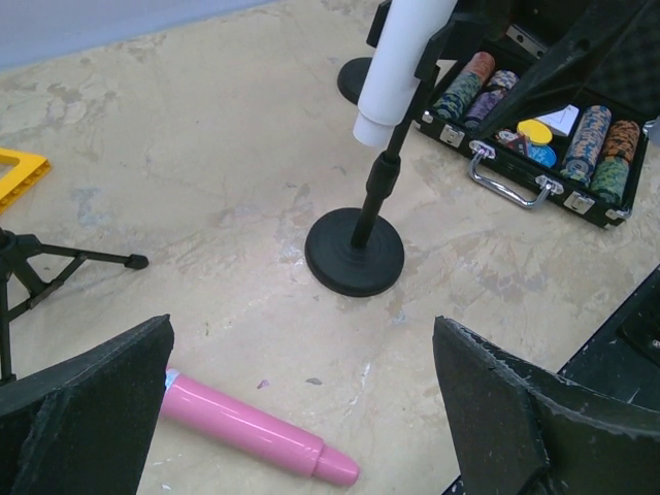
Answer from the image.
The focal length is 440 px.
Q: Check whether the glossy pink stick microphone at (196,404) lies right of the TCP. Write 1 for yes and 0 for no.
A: 0
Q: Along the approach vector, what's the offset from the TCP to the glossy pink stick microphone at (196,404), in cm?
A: 6.3 centimetres
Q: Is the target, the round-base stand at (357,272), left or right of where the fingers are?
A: Right
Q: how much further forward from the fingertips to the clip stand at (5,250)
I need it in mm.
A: 143 millimetres
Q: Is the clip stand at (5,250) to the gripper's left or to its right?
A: Left
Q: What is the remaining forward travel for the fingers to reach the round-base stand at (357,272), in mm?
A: 214 millimetres
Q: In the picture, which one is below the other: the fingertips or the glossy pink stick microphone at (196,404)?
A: The glossy pink stick microphone at (196,404)
